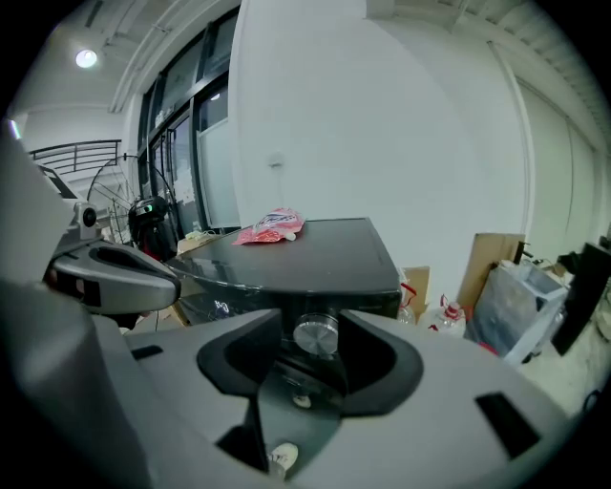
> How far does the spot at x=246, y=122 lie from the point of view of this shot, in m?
It's about 0.816m away.
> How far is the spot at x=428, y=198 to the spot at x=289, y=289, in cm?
Approximately 92.8cm.
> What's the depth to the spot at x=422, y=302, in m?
Roughly 0.855m from the viewpoint.
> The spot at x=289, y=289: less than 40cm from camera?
yep
